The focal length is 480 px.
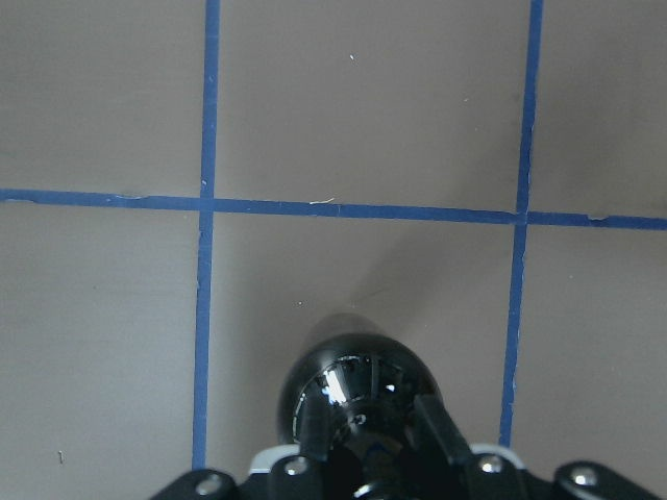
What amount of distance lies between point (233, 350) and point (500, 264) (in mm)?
216

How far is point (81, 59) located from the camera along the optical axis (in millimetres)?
344

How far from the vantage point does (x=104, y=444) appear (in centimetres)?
36.3

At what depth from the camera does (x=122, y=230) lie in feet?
1.161

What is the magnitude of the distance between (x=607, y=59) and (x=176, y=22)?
1.069 feet

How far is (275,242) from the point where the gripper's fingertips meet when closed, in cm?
22.0

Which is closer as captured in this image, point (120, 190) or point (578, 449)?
point (120, 190)

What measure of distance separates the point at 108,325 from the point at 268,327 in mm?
118

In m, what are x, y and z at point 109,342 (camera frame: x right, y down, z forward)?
(-0.170, 0.069, 0.359)

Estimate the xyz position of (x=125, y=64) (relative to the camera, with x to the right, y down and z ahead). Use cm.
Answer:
(-15.3, -13.3, 34.6)

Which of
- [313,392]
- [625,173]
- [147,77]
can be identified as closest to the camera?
[313,392]

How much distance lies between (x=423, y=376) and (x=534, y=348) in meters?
0.207

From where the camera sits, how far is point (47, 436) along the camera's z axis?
0.360m

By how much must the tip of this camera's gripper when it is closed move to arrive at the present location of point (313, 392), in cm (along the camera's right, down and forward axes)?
(-2.3, 0.4, 5.0)

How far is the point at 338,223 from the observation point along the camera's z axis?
1.198 feet

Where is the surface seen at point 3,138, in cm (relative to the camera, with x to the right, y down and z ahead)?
(-24.0, -8.0, 34.4)

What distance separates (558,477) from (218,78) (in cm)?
33.1

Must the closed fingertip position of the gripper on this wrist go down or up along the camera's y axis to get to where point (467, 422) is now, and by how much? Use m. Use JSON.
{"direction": "down", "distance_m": 0.079}

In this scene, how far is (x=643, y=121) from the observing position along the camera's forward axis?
377 millimetres

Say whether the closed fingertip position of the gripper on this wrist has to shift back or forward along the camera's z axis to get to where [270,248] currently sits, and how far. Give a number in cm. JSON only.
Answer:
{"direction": "forward", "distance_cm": 20.2}

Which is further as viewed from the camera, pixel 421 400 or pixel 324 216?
pixel 324 216

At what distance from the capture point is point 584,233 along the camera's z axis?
1.246 ft

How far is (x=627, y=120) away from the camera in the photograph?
376 millimetres

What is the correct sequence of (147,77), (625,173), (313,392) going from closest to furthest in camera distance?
(313,392) → (147,77) → (625,173)

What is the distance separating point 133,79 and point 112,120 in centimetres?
3.3

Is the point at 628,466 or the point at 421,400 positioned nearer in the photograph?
the point at 421,400

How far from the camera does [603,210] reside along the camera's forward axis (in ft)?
1.245
